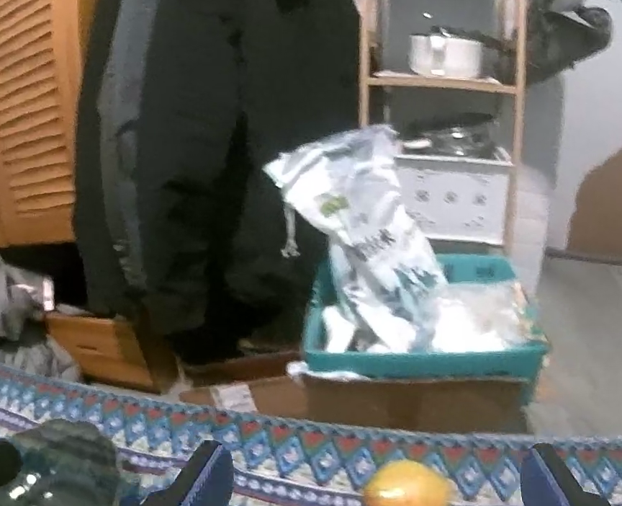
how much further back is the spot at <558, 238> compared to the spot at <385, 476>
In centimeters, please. around 124.4 cm
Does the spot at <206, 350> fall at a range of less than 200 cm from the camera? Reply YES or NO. YES
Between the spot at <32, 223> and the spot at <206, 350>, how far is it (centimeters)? around 53.7 cm
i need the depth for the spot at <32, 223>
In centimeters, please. around 91.9 cm
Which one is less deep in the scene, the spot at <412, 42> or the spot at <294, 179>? the spot at <294, 179>
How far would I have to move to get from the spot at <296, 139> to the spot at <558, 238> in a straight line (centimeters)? around 132.2 cm
